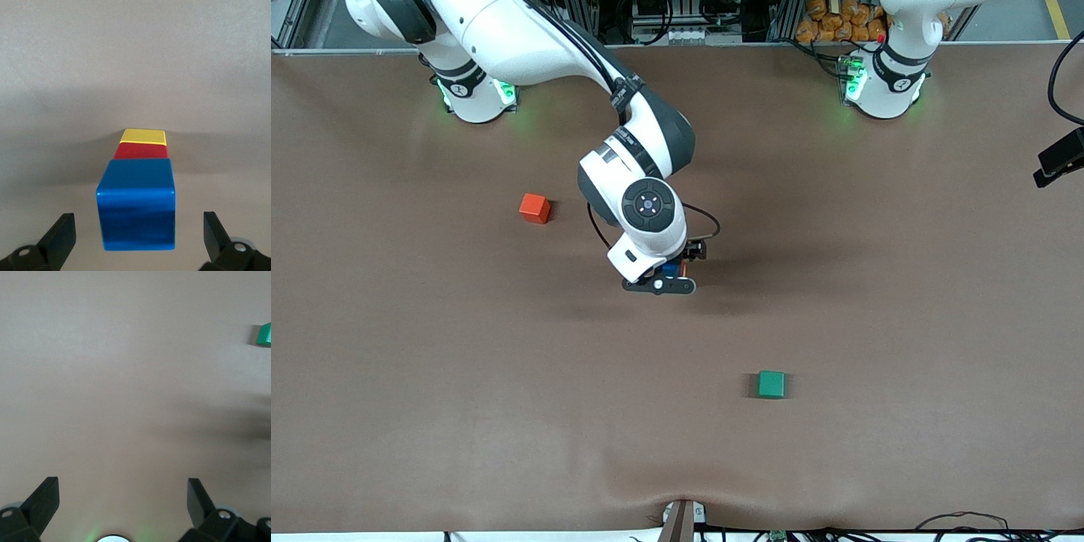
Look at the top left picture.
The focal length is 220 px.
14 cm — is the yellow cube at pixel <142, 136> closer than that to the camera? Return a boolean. False
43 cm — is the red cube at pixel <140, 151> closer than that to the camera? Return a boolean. True
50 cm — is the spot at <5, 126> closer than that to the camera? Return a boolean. True
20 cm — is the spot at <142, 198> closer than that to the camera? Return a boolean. True
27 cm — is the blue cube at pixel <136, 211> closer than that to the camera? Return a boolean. True
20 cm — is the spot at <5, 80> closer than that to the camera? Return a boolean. False
